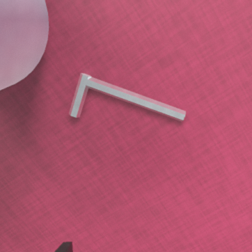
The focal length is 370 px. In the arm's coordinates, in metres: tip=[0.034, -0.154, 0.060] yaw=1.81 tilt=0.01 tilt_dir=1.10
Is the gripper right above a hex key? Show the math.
Hex key: at (120, 95)
Going straight down, the gripper lands at: (161, 161)
Offset right in the picture ≈ -0.023 m
Offset up in the picture ≈ 0.040 m
Picture right, in the arm's axes = (cos(yaw), sin(yaw)) = (cos(1.81), sin(1.81)) = (-0.237, 0.972)
Picture up, in the arm's axes = (-sin(yaw), cos(yaw)) = (-0.972, -0.237)
Move = offset right * picture right + offset up * picture up = -0.023 * (-0.237, 0.972) + 0.040 * (-0.972, -0.237) = (-0.033, -0.032) m
Target = tip + move = (0.034, -0.154) + (-0.033, -0.032) = (0.001, -0.186) m
Distance to move = sqrt((-0.033)^2 + (-0.032)^2) = 0.046 m
Lined up (within 0.02 m)? 0.046 >= 0.02, so no
